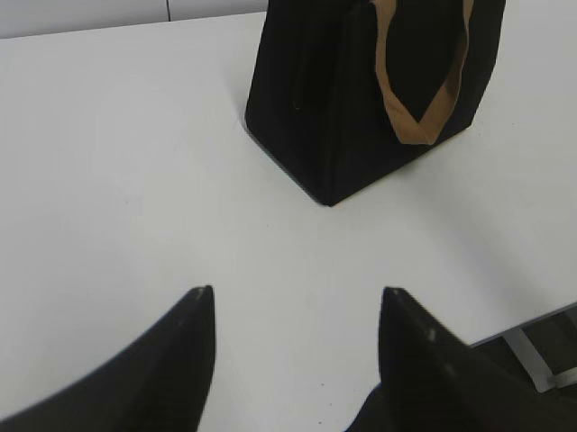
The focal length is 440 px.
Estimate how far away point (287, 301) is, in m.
0.379
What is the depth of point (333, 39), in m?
0.361
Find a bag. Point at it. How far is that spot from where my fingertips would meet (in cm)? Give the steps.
Where the fingertips would meet: pixel (298, 331), depth ≈ 12.0 cm
Bag: pixel (361, 99), depth ≈ 39.4 cm
Forward = object depth - fingertip depth = 39.4 - 12.0 = 27.4 cm
Right of the fingertips ≈ 6.2 cm
Down from the fingertips ≈ -12.6 cm
Straight-line distance = √(forward² + right² + down²) = √(27.4² + 6.2² + (-12.6)²) = 30.8 cm
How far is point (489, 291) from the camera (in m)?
0.407
